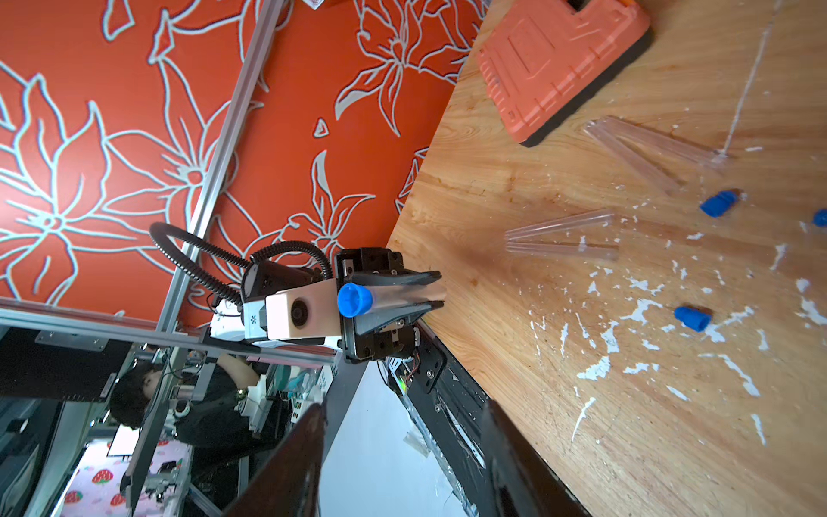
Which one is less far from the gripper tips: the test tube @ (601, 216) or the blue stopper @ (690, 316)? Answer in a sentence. Between the test tube @ (601, 216) and the blue stopper @ (690, 316), the end effector is closest to the blue stopper.
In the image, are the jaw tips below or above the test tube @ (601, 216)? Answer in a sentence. The jaw tips appear below the test tube @ (601, 216) in the image.
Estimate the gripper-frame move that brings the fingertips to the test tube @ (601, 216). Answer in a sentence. It's 233 mm to the right, 31 mm down and 267 mm forward.
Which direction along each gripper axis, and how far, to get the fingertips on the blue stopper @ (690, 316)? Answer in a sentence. It's 250 mm to the right, 74 mm down and 144 mm forward.
